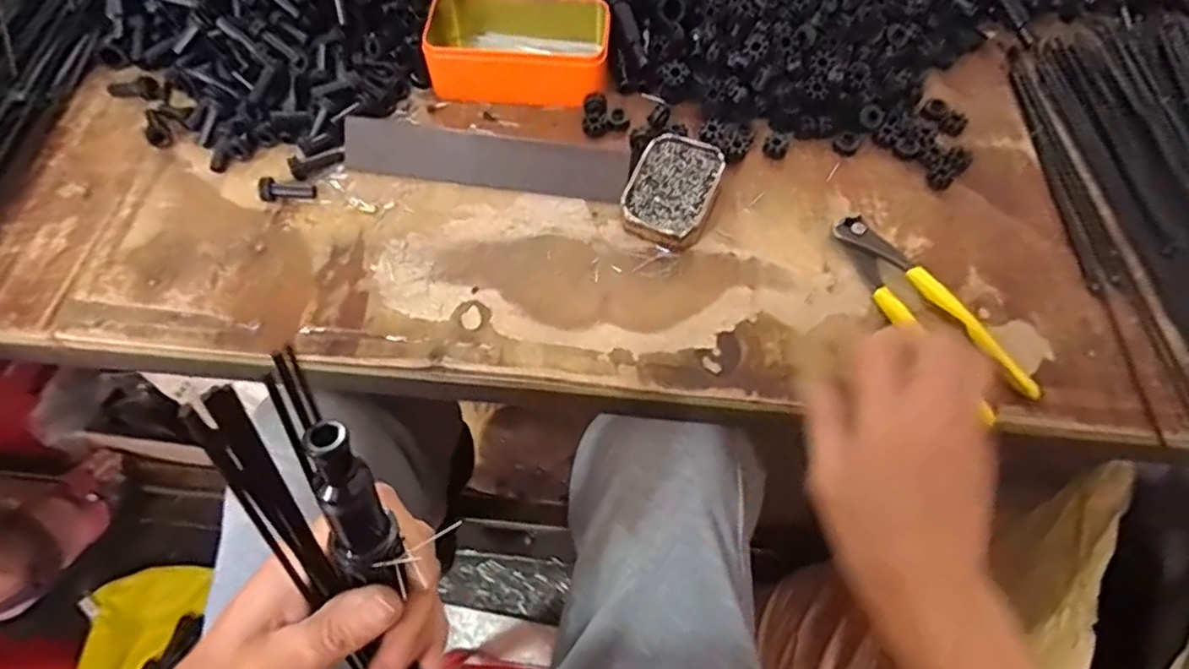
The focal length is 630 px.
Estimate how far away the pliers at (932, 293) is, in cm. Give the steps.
Edge pixels: (835, 224), (1038, 399)
Actual size across the line of sight ≈ 18.3 cm
Apparent size = √((1038 - 835)² + (399 - 224)²) = 268 px
Depth = focal length · actual size / apparent size = 630 · 18.3 / 268 = 43.0 cm
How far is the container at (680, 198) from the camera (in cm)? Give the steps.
Edge pixels: (693, 138), (653, 242)
Actual size across the line of sight ≈ 8.2 cm
Apparent size = √((693 - 653)² + (242 - 138)²) = 111 px
Depth = focal length · actual size / apparent size = 630 · 8.2 / 111 = 46.5 cm
